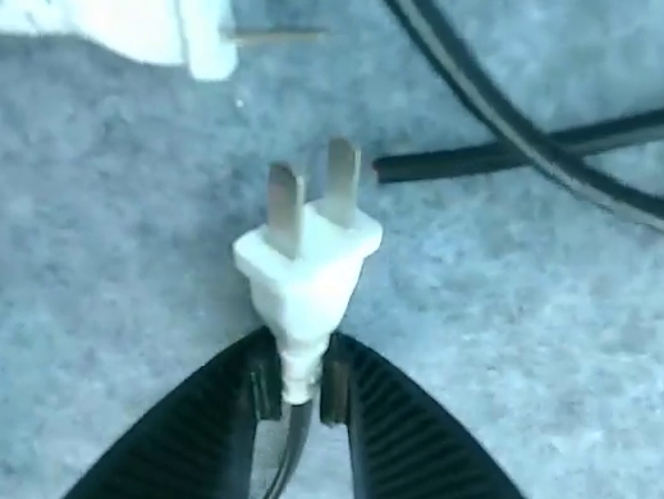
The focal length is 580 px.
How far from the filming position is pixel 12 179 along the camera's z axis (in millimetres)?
108

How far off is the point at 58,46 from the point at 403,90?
5.7cm

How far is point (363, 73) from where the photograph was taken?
0.092 m

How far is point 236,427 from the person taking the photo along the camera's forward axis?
3.81 inches

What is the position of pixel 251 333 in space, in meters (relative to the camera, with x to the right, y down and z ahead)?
(-0.016, 0.017, 0.117)

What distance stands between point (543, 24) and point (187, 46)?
0.171 ft

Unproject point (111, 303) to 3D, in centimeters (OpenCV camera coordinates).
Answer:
(-4.5, 1.1, 12.0)

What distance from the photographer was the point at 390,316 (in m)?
0.112

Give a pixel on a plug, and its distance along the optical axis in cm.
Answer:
(302,264), 9.1 cm

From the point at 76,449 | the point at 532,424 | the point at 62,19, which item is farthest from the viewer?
the point at 76,449

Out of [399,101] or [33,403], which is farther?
[33,403]

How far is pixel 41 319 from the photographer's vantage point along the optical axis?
0.124 meters

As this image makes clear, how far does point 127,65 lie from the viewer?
9.6 cm

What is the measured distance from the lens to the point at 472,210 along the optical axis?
0.328ft

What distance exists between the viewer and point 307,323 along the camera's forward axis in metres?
0.098

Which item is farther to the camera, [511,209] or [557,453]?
[557,453]

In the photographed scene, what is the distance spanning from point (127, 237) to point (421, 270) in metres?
0.056

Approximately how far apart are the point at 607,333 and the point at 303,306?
58 millimetres
